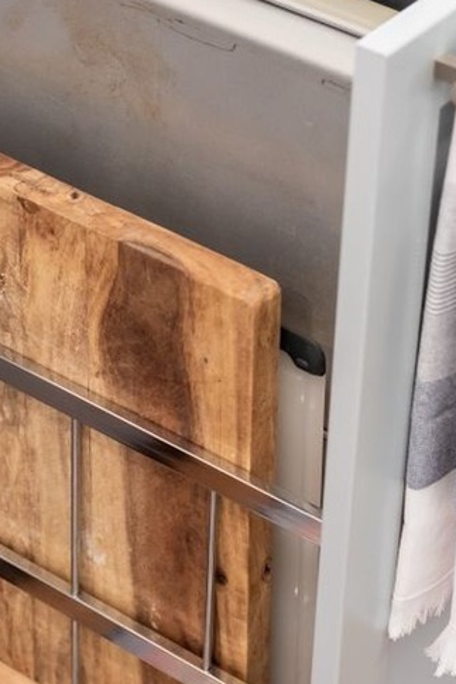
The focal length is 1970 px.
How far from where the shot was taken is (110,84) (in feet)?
3.47

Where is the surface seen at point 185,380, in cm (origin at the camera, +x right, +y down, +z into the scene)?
(-2, 2, 101)

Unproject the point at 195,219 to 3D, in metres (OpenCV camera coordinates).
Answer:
(-0.02, -0.07, 1.07)

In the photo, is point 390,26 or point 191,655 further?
point 191,655

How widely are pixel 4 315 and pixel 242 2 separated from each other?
22 centimetres

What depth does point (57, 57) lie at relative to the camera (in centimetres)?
107

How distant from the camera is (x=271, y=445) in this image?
3.37ft

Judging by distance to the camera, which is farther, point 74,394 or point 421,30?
point 74,394

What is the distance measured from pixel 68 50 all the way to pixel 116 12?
5cm

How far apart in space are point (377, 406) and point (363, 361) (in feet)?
0.12

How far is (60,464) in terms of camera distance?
44.3 inches

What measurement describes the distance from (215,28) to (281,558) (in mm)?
311

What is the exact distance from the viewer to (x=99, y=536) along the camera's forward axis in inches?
44.5

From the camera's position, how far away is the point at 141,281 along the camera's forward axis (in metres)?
1.00

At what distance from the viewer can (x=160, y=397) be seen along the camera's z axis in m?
1.03

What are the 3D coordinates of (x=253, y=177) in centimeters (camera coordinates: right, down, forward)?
(1, -9, 102)

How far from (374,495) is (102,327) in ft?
0.56

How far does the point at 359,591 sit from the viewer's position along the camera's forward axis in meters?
1.00

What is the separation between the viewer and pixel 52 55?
1077mm

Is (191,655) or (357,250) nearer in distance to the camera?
(357,250)

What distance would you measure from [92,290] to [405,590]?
222 millimetres
